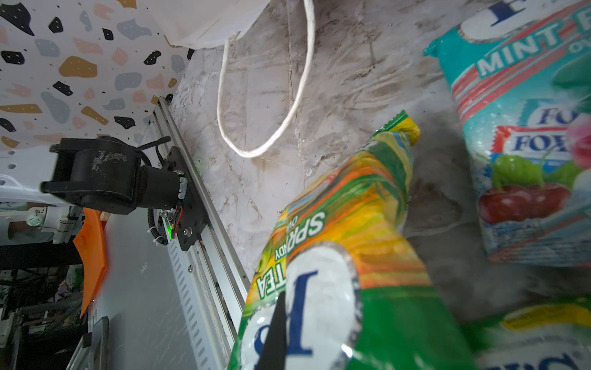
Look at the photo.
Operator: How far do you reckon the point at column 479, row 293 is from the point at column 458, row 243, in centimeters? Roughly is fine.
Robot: Approximately 3 centimeters.
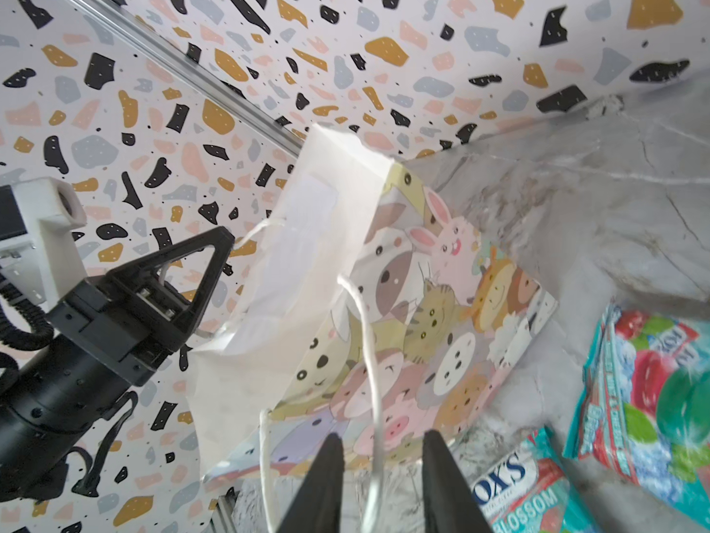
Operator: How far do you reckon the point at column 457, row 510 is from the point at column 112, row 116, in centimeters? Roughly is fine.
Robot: Approximately 77 centimeters.
